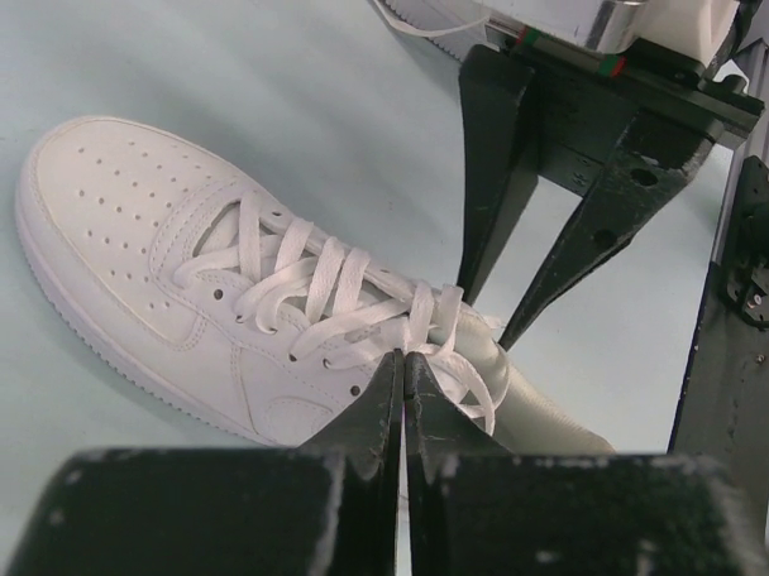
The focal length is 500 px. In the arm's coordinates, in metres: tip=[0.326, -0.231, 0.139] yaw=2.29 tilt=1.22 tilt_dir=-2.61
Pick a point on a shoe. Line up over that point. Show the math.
Shoe: at (257, 322)
Spot straight below the gripper: (298, 404)
Error right in the image ≈ -0.036 m
Error up in the image ≈ 0.021 m
Image right, in the arm's axes = (cos(yaw), sin(yaw)) = (cos(2.29), sin(2.29)) = (-0.659, 0.752)
Image up, in the arm's axes = (-sin(yaw), cos(yaw)) = (-0.752, -0.659)
Move = error right × image right + error up × image up = -0.036 × (-0.659, 0.752) + 0.021 × (-0.752, -0.659) = (0.008, -0.041) m
Goal = tip + move = (0.326, -0.231) + (0.008, -0.041) = (0.334, -0.272) m
Length of the move = √(0.008² + (-0.041)²) = 0.042 m
Lined up before the move (within 0.02 m)? 0.042 ≥ 0.02, so no
